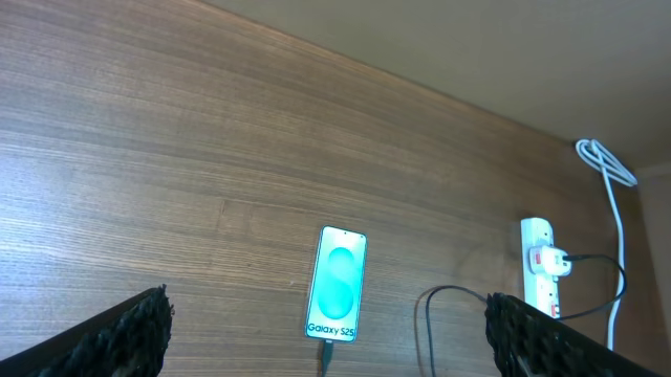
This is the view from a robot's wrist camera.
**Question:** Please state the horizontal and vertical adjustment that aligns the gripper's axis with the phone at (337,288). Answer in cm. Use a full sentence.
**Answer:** To center the phone at (337,288) on the tool axis, the gripper moves 0.1 cm right and 24.9 cm down.

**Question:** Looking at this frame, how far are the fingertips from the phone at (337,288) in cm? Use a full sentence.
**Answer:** The distance separating the phone at (337,288) from the fingertips is 37.6 cm.

